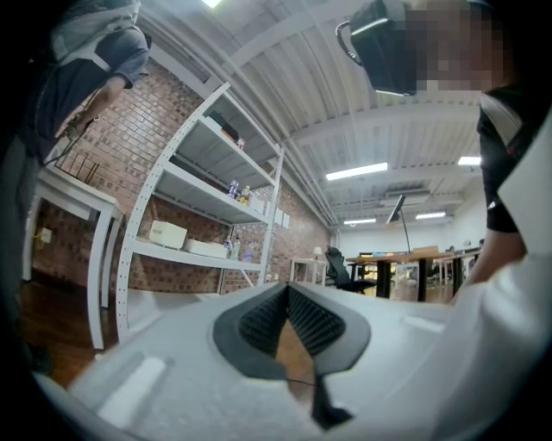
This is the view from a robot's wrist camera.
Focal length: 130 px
**Question:** Does the spot at (218, 288) appear closer to the camera than the spot at (308, 192) in this picture? Write 1 for yes and 0 for no.
**Answer:** 1

**Question:** Please identify which of the spot at (347, 195) and the spot at (182, 156) is nearest the camera.
**Answer:** The spot at (182, 156)

**Question:** For the spot at (268, 136) and the spot at (323, 177), which is farther from the camera?
**Answer:** The spot at (323, 177)

**Question:** From this vantage point, how far off is the spot at (291, 171)? Give it in meters.
**Answer:** 2.75 m

